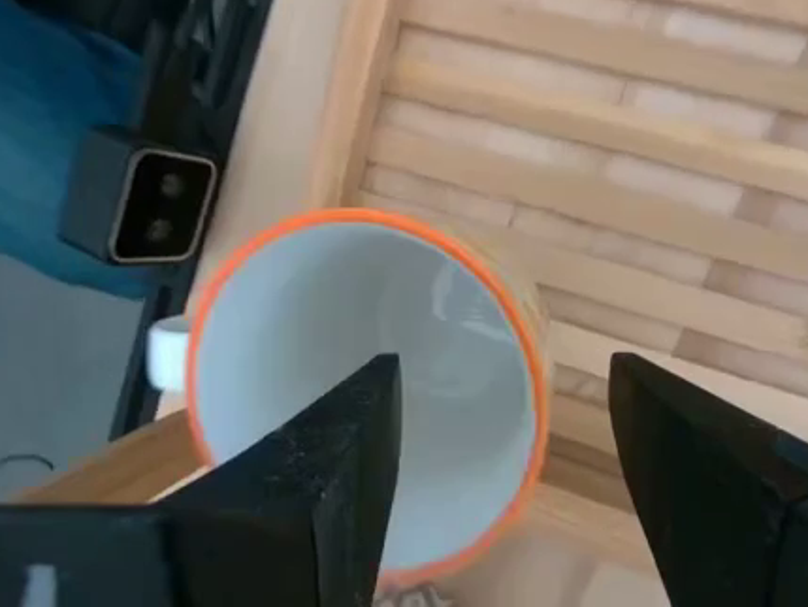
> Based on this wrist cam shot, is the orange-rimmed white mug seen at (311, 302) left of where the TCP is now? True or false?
True.
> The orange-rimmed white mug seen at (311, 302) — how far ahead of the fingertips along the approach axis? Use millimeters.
I'd say 55 mm.
